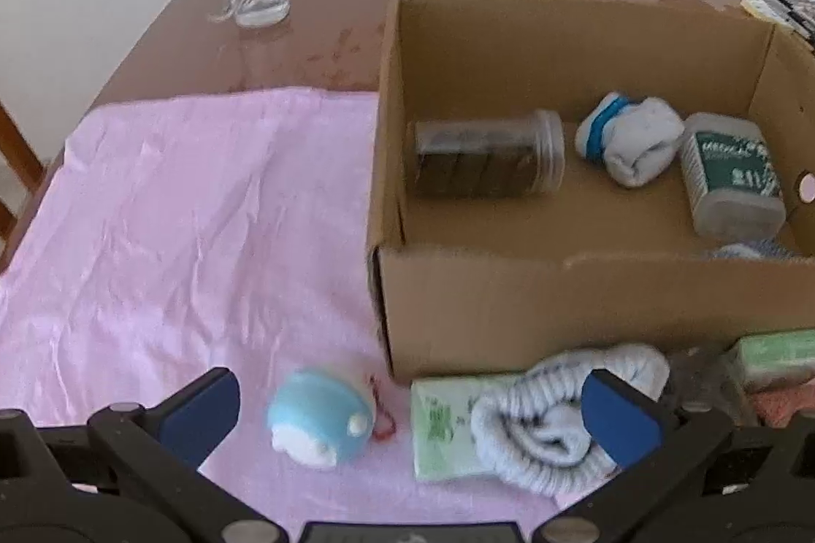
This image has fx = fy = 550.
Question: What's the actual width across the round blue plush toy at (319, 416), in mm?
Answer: 46

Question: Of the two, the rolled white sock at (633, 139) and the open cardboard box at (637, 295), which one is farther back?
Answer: rolled white sock

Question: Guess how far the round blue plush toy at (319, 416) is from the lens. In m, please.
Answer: 0.213

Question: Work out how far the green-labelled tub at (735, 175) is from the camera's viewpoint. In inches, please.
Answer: 11.7

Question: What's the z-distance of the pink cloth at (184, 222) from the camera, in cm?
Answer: 33.7

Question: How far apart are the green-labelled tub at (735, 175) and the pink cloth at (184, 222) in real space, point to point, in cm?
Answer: 35.6

